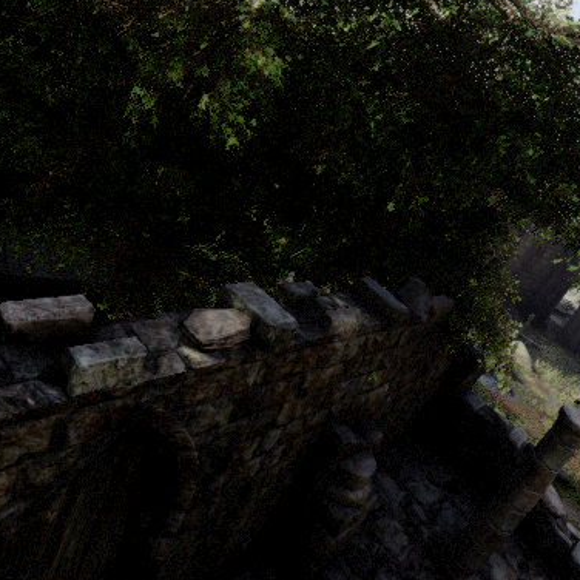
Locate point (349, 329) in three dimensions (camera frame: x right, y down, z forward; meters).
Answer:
(0.74, 0.44, 6.07)

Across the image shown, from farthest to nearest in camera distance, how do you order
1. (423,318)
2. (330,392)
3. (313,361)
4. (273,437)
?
(423,318), (330,392), (273,437), (313,361)

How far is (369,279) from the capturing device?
721cm

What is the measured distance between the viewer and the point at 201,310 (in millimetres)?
4778

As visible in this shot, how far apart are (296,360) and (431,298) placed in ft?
10.1

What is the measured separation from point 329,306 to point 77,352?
353 cm

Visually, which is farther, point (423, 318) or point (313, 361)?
point (423, 318)

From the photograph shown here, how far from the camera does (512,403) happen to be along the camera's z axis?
72.7ft

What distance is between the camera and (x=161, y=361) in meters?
4.13

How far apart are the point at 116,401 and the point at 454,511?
986 cm

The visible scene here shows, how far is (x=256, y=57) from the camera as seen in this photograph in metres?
4.67

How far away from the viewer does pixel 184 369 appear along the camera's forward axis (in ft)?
13.7

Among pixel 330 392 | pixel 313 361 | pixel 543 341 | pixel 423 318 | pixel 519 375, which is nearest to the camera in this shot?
pixel 313 361

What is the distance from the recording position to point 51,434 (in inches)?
140

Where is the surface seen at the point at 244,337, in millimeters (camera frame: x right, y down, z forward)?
(-410, 412, 4753)

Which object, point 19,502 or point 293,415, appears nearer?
point 19,502

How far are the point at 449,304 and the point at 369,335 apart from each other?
2.06 meters

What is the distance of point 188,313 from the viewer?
4832 mm

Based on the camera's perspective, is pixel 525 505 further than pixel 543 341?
No

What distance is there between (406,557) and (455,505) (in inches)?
88.6

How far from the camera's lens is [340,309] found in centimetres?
599

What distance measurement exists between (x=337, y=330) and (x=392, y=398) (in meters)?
3.76

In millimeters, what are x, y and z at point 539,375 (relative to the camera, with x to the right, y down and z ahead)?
(13524, 4491, 26907)
